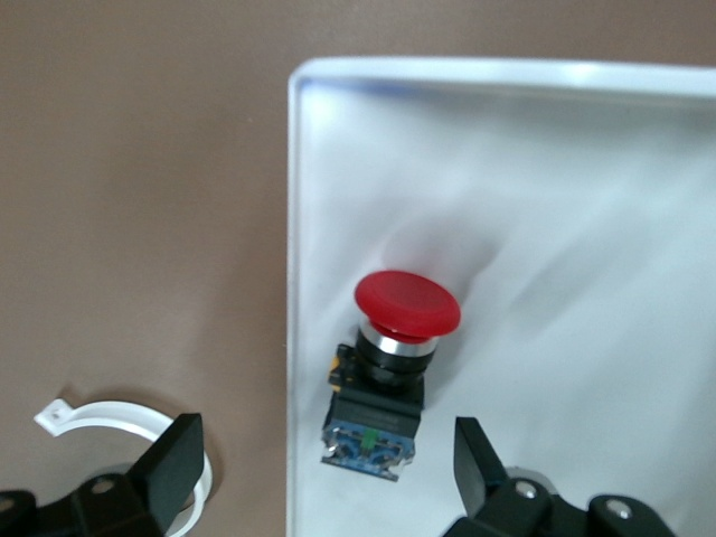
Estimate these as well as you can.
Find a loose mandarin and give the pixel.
I don't see any loose mandarin in this image.

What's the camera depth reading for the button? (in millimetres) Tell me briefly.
It's roughly 160mm from the lens.

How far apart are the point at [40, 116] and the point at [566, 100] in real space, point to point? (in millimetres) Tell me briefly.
~337mm

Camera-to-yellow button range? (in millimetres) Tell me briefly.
I don't see a yellow button.

